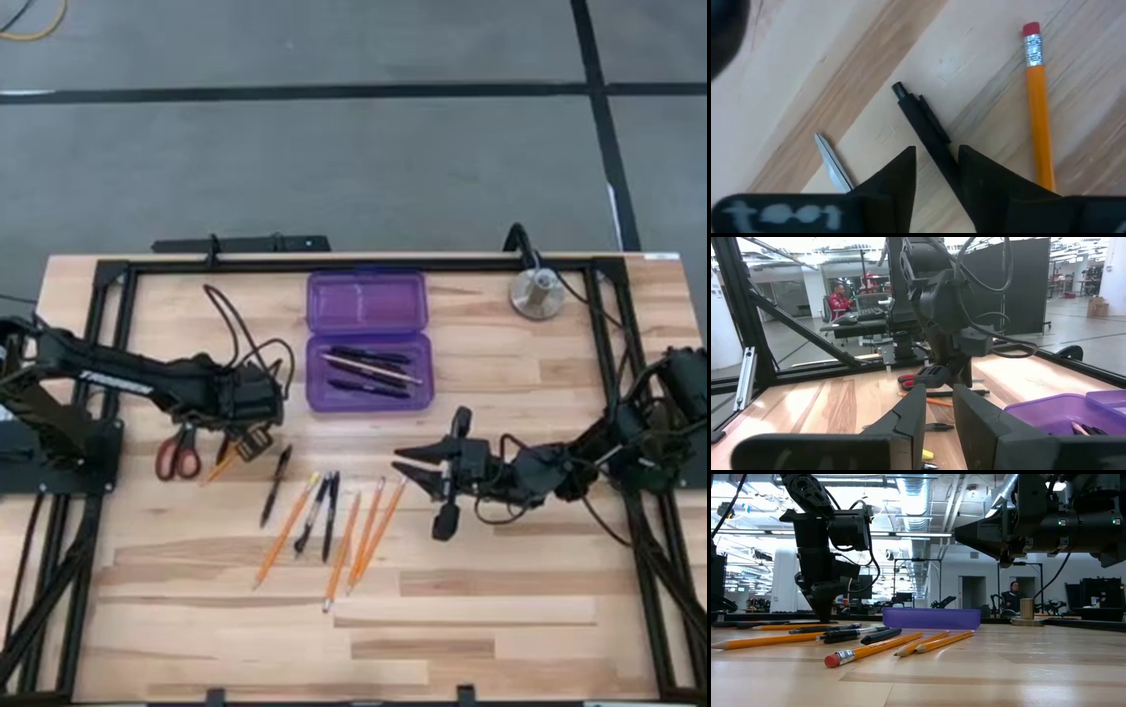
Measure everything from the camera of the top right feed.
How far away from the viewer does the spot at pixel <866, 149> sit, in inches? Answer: approximately 4.8 in
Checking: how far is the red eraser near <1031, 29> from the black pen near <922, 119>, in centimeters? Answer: approximately 6.5 cm
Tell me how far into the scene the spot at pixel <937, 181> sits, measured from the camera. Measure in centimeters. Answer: approximately 11.4 cm
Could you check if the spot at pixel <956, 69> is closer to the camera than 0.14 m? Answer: yep
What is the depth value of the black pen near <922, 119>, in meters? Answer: approximately 0.109 m
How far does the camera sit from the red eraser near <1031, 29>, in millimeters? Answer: approximately 93 mm
